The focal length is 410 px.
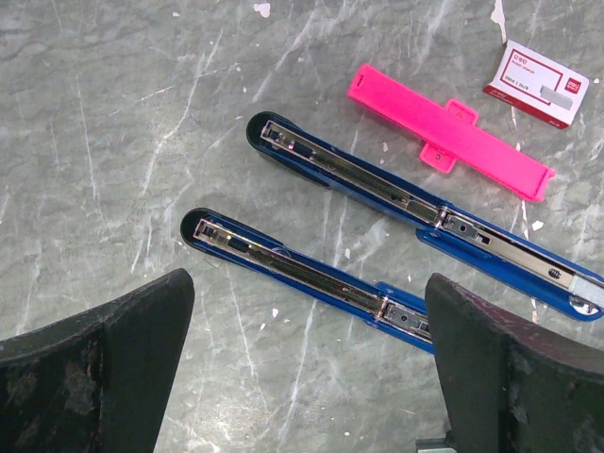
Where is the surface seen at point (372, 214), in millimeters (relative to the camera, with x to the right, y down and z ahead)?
(52, -9, 296)

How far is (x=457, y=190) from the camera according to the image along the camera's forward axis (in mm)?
296

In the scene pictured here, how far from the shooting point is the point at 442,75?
299 mm

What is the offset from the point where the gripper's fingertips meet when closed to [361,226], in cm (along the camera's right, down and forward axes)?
(4.2, -1.8, 14.6)

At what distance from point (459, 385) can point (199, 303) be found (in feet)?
0.719

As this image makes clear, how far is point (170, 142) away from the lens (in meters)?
0.298

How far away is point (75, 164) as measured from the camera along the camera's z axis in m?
0.298

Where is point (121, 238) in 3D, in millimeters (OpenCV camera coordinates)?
(-128, 8, 296)

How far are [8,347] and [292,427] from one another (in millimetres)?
247

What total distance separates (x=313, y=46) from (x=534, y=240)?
0.219 meters

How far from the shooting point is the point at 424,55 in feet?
0.983

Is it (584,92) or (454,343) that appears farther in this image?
(584,92)

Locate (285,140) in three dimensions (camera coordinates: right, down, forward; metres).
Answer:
(-0.010, -0.057, 0.269)

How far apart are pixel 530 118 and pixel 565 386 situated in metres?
0.292

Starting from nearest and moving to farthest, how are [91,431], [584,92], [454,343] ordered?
[91,431] < [454,343] < [584,92]

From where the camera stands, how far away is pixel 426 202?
10.71 inches

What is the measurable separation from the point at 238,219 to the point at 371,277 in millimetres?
105

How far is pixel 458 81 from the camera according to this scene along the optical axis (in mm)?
299

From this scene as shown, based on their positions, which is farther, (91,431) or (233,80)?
(233,80)

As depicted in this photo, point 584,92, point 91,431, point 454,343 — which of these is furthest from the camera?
point 584,92

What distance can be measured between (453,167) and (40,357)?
28.2 cm

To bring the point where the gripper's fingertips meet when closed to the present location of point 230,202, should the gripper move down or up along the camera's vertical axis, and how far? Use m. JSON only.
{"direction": "up", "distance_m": 0.036}

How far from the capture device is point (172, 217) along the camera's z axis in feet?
0.973

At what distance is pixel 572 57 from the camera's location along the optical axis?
299 mm

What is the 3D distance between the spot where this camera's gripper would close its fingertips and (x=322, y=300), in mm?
126

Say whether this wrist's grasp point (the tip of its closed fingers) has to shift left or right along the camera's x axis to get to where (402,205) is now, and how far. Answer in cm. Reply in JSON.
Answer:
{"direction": "right", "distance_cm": 6.5}
